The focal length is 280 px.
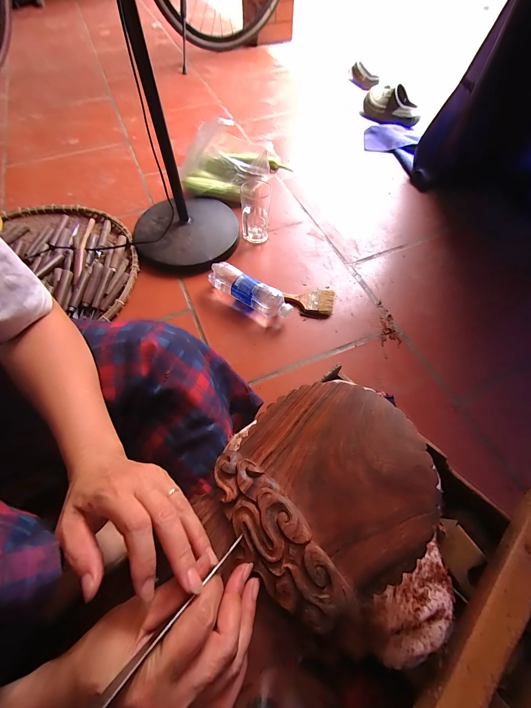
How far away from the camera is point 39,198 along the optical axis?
0.814 m

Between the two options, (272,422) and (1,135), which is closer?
(272,422)

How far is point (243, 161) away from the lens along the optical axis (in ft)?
2.458

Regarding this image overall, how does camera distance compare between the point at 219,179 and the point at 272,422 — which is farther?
the point at 219,179

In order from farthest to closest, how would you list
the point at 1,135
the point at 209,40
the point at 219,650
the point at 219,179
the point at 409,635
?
the point at 209,40 > the point at 1,135 > the point at 219,179 > the point at 409,635 > the point at 219,650

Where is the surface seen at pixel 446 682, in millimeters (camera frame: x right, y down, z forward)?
(162, 294, 246)

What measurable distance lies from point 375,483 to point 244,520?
0.116 metres

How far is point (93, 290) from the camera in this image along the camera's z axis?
62.2 cm

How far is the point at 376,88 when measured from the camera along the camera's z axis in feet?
3.818

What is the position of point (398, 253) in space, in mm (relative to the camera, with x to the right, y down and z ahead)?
(359, -272, 742)

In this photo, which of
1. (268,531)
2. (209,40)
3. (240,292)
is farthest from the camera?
(209,40)

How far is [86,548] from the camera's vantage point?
7.79 inches

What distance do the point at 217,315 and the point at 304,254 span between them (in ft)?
0.972

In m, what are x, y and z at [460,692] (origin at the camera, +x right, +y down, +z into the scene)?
(0.171, 0.296, 0.241)

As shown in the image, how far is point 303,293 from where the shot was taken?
64.8 cm

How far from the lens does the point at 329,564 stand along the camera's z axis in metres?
0.209

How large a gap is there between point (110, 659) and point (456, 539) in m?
0.406

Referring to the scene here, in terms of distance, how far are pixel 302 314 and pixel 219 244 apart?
0.283m

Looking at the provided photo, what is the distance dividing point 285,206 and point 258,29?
1443 millimetres

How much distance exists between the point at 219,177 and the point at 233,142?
10.1 cm

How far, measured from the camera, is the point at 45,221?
2.534 ft

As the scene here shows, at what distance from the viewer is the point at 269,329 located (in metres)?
0.615

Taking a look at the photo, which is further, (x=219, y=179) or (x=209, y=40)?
(x=209, y=40)
